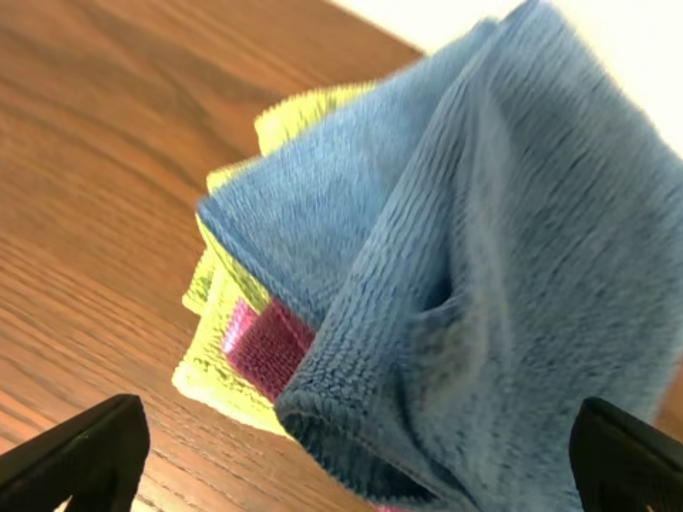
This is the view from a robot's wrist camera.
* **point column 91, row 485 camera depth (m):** 0.08
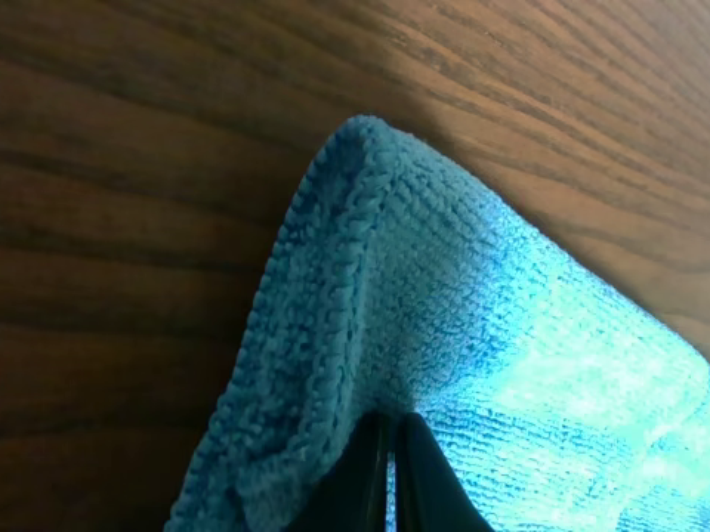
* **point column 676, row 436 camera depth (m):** 0.18
